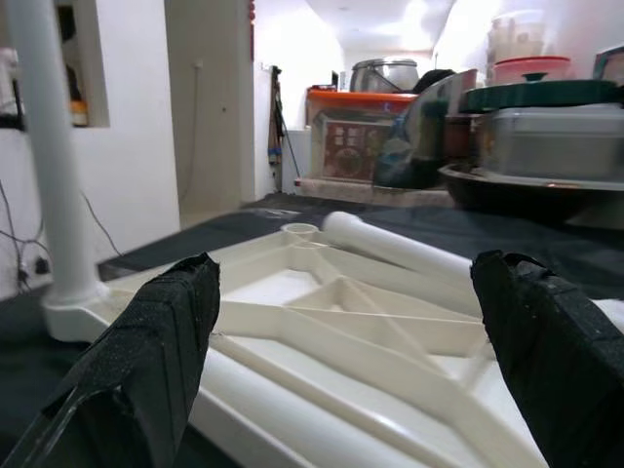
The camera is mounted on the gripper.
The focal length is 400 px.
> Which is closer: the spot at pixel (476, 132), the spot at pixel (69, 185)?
the spot at pixel (69, 185)
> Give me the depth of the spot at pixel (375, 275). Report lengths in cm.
approx. 47.2 centimeters
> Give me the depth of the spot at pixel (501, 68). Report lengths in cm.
approx. 122.1 centimeters
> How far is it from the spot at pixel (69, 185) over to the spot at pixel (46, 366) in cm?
approx. 14.8 centimeters
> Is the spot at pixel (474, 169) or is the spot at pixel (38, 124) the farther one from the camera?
the spot at pixel (474, 169)
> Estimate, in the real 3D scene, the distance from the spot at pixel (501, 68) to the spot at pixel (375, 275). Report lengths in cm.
approx. 106.5 centimeters
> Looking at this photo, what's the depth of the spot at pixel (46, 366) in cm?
approx. 31.9 centimeters
